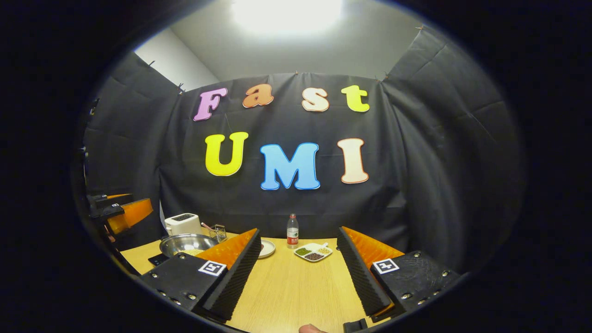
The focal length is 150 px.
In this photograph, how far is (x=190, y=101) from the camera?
0.870 meters

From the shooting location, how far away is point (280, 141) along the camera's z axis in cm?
89.6

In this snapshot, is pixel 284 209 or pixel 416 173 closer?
pixel 416 173

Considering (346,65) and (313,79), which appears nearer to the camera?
(313,79)

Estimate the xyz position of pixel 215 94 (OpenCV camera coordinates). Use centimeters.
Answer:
(-67.1, -70.7, 94.2)

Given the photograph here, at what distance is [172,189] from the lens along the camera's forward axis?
0.804 metres

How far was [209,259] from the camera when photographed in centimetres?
7.5

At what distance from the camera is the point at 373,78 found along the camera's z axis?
0.931 meters

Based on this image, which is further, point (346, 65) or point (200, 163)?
point (346, 65)

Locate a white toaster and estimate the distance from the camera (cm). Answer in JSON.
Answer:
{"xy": [183, 223], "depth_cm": 55.9}

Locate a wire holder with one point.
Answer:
[218,232]

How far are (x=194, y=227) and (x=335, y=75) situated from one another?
62.16 inches

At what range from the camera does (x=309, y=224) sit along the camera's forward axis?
817 millimetres

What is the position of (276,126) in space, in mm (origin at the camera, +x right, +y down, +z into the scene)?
(-128, -313, 912)

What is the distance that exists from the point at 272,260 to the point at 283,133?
2.654 feet

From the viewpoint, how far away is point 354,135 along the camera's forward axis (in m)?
0.856

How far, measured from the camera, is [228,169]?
0.882 metres

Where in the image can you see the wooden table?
(296, 286)

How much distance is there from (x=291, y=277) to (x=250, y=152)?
0.809 metres

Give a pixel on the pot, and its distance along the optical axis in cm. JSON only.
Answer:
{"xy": [187, 243], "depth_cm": 45.3}

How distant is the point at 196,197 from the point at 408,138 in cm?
145.9

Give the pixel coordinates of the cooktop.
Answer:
(156,259)

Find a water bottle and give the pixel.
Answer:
(292,237)
